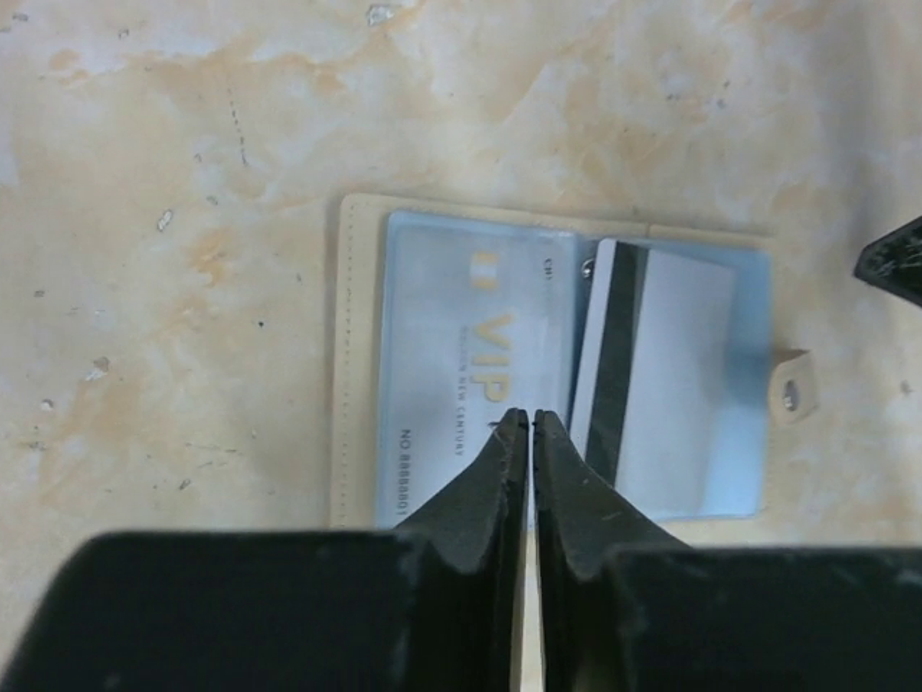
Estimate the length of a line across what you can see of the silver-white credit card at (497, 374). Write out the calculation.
Physical span: about 5.9 cm
Opposite edges: (380, 368), (570, 378)
Span in pixels = sqrt((570 - 380)^2 + (378 - 368)^2) = 190 px
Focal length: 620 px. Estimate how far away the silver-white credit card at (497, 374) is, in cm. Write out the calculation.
Depth = focal length * physical span / span in pixels = 620 * 5.9 / 190 = 19.3 cm
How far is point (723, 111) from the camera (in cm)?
22.6
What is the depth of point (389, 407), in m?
0.19
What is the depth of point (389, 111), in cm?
18.6
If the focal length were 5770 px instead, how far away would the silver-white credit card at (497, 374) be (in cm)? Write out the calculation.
Depth = focal length * physical span / span in pixels = 5770 * 5.9 / 190 = 179.2 cm
